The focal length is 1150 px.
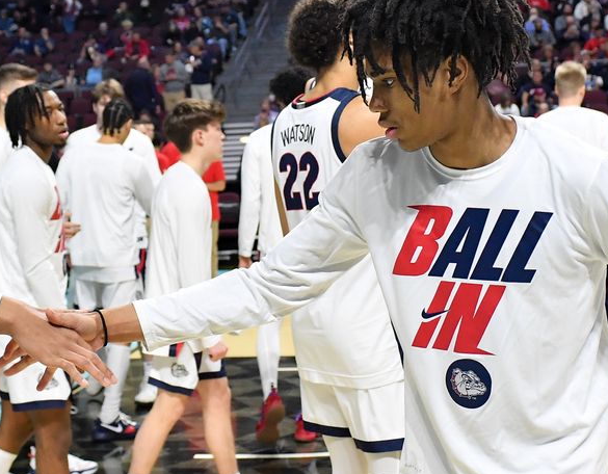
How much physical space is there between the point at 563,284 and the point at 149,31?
19200 millimetres

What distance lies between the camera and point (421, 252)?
2214mm

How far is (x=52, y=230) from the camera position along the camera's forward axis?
15.0 feet

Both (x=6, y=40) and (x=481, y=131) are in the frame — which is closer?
(x=481, y=131)

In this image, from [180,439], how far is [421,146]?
15.0ft

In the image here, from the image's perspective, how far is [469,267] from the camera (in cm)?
216

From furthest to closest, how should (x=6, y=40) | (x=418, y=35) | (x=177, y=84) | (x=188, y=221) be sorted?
(x=6, y=40)
(x=177, y=84)
(x=188, y=221)
(x=418, y=35)

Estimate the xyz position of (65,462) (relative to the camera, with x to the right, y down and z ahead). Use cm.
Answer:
(-90, 85, 429)

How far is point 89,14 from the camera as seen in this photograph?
21.8 metres

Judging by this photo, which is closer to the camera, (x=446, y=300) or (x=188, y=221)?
(x=446, y=300)

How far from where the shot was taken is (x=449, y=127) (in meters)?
2.16

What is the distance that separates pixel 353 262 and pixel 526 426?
54 cm

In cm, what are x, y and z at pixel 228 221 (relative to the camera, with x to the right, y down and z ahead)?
(-93, -18, 1398)

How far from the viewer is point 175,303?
2.46 metres

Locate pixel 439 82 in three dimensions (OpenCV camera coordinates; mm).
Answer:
(248, -286, 2156)

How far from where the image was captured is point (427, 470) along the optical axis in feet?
7.38

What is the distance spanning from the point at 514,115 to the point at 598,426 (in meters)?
0.63

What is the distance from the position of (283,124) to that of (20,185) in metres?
1.28

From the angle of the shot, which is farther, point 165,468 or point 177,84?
point 177,84

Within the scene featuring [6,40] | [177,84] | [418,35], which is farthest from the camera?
[6,40]

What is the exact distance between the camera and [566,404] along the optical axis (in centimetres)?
215

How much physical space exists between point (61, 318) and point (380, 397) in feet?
4.45

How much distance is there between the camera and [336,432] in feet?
12.2
